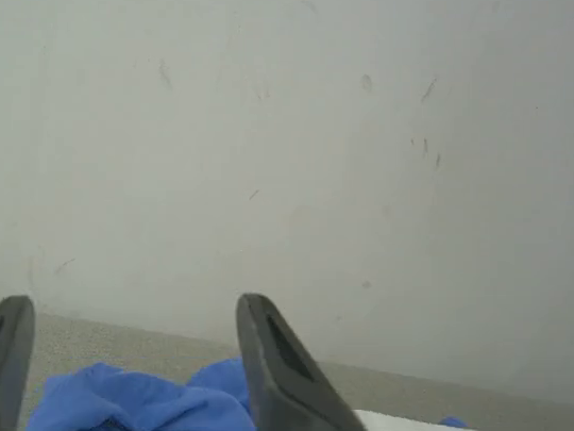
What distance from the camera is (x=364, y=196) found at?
0.594 metres

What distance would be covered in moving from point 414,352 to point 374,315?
0.238 feet

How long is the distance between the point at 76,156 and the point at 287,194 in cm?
22.8

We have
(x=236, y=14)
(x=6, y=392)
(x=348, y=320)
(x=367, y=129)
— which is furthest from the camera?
(x=348, y=320)

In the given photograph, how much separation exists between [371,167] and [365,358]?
0.234 metres

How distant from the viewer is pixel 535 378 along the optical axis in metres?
0.709

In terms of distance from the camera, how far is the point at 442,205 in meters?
0.612

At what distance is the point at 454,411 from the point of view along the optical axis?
1.537 feet

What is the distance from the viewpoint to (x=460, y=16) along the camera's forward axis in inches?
21.66

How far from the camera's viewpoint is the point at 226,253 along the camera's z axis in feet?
1.929

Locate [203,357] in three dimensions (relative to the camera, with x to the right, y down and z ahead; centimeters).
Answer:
(-6.9, 11.9, 43.5)

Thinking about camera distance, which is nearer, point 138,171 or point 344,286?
point 138,171

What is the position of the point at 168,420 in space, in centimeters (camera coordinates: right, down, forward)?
(-7.2, 12.8, 31.6)

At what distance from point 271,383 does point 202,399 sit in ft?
0.876

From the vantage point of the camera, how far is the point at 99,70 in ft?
1.639

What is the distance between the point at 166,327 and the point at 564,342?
0.470 meters

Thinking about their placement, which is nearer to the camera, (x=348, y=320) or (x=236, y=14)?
(x=236, y=14)

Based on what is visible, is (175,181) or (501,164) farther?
(501,164)

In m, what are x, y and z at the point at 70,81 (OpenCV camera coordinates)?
(-0.214, -0.136, 0.497)

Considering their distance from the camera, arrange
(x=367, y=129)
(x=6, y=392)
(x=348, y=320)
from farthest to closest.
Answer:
(x=348, y=320) > (x=367, y=129) > (x=6, y=392)

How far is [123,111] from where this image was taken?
1.695 ft

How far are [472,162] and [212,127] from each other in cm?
27.2

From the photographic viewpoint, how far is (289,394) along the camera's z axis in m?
0.079
